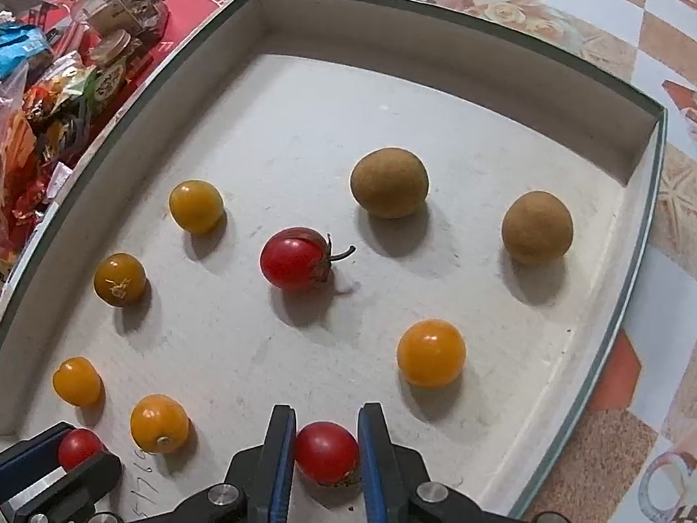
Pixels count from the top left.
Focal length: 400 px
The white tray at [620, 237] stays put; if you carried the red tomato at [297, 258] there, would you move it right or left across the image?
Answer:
right
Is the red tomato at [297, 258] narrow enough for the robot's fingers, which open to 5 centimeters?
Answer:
yes
